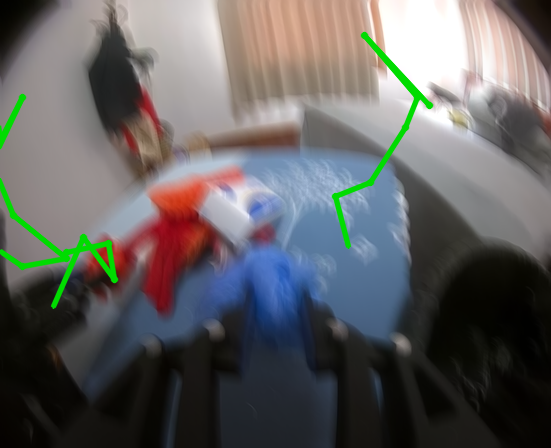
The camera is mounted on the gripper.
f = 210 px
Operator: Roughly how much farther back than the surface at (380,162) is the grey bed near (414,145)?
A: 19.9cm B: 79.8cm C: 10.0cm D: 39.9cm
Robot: A: 19.9cm
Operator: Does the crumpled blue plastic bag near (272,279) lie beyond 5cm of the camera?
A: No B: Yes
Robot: B: Yes
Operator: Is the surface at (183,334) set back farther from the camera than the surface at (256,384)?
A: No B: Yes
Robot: B: Yes
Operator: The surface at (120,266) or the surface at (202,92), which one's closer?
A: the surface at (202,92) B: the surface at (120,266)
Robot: B: the surface at (120,266)
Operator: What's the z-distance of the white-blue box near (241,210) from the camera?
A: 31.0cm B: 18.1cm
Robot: B: 18.1cm
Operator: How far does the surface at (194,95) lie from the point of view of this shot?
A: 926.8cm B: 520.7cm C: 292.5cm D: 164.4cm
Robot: D: 164.4cm
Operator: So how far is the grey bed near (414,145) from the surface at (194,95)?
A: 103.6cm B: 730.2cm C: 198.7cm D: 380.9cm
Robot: C: 198.7cm
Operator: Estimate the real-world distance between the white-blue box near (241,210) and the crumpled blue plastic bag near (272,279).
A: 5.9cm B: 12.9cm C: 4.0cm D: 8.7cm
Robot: D: 8.7cm
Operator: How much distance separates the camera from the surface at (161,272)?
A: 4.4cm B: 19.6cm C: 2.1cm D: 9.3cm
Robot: B: 19.6cm
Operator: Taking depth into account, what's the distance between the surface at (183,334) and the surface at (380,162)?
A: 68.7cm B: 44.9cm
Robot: B: 44.9cm
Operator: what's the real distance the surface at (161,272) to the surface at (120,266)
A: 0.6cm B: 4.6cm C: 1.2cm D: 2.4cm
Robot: B: 4.6cm
